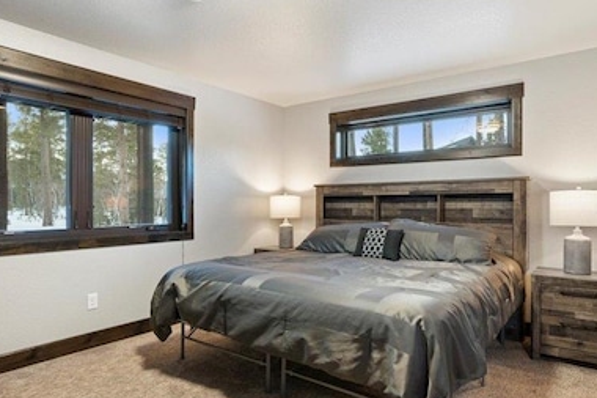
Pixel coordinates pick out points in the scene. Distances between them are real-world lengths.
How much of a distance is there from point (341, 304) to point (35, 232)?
243 cm

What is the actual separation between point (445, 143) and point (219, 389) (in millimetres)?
2946

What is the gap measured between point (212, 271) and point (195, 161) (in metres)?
1.70

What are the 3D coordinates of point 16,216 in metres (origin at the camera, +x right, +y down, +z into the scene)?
(-2.03, 0.12, 2.98)

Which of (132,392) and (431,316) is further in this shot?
(132,392)

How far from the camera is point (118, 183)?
3622 millimetres

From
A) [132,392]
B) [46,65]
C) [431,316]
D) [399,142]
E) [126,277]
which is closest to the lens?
[431,316]

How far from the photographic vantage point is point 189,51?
3.34 meters

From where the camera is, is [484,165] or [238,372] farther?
[484,165]

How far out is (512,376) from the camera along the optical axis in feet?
8.60

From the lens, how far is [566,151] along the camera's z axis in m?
3.31

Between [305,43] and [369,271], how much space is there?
5.87 feet

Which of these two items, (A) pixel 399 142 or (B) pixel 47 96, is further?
(A) pixel 399 142

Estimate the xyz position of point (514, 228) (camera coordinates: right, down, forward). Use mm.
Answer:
(1824, 252, 3411)

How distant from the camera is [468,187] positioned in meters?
3.62

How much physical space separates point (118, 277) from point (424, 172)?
9.78 feet

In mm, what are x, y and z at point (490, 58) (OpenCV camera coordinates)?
(1649, -1195, 3457)

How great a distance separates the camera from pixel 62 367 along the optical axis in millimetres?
2856

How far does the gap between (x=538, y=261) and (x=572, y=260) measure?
47 centimetres

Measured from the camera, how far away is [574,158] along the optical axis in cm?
327

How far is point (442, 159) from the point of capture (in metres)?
3.93

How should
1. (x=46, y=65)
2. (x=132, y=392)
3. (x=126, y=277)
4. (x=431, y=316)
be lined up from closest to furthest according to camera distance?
1. (x=431, y=316)
2. (x=132, y=392)
3. (x=46, y=65)
4. (x=126, y=277)

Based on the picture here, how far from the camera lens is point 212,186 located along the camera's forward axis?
424 centimetres
